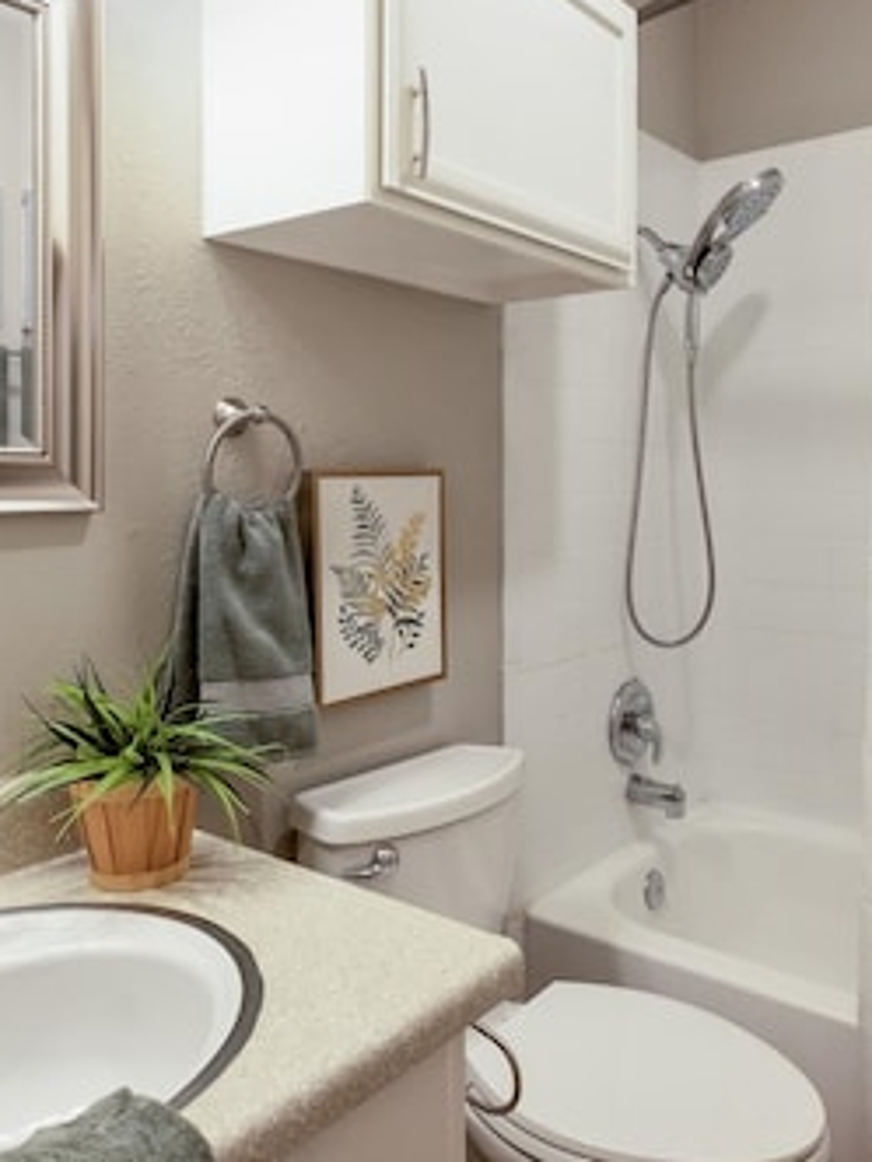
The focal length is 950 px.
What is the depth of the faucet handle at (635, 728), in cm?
205.9
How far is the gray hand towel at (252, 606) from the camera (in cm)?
114.0
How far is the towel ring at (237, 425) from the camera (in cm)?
120.6
